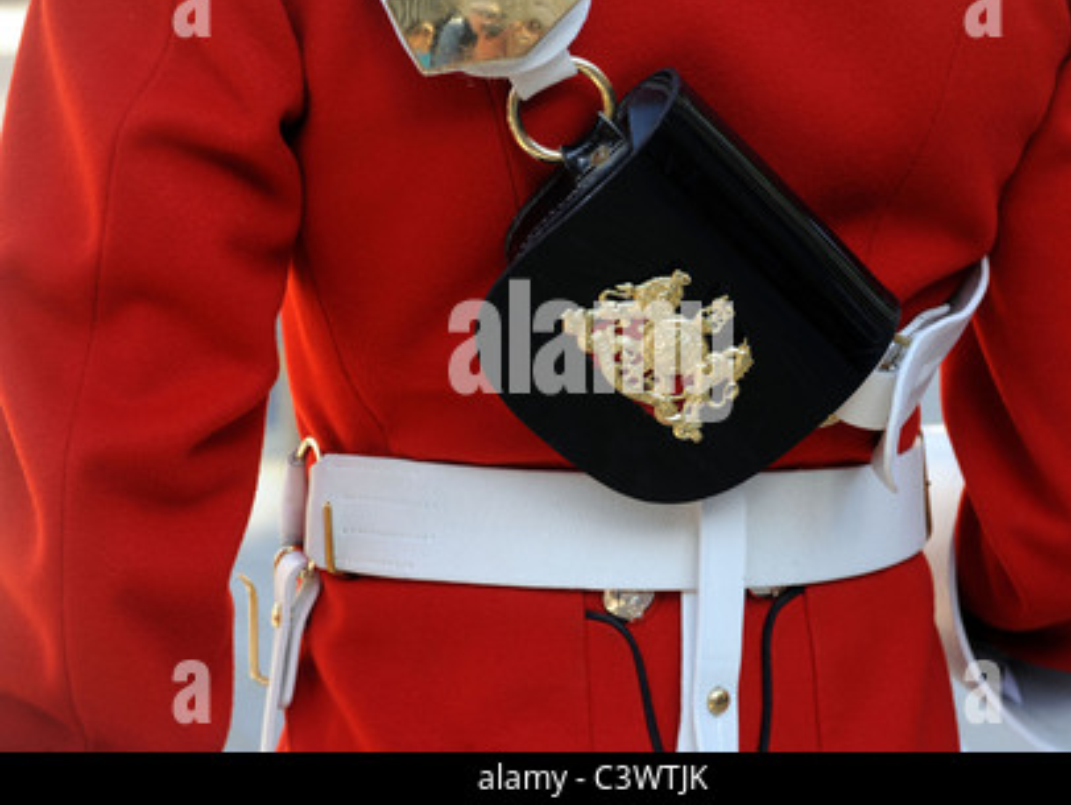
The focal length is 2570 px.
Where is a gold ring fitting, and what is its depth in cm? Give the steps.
Location: (555, 151)
Endpoints: (515, 141), (608, 80)
Apparent size = √((608 - 515)² + (141 - 80)²) = 111 px
True size ≈ 5.3 cm
Distance = focal length × true size / apparent size = 2570 × 5.3 / 111 = 122.7 cm
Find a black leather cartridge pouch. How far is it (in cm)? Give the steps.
Location: (679, 304)
Endpoints: (584, 141), (763, 468)
Apparent size = √((763 - 584)² + (468 - 141)²) = 373 px
True size ≈ 18.0 cm
Distance = focal length × true size / apparent size = 2570 × 18.0 / 373 = 124.0 cm
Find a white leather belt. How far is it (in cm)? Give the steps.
Location: (621, 534)
Endpoints: (278, 581), (921, 492)
Apparent size = √((921 - 278)² + (581 - 492)²) = 649 px
True size ≈ 33.2 cm
Distance = focal length × true size / apparent size = 2570 × 33.2 / 649 = 131.5 cm
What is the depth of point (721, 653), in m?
1.309
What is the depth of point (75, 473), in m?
1.228
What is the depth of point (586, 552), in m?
1.305
